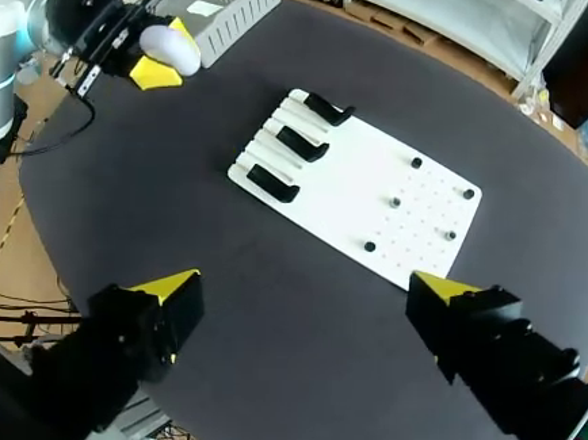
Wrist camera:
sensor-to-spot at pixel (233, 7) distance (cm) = 35.3
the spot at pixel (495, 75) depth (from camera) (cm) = 113.2
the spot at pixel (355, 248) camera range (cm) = 32.3
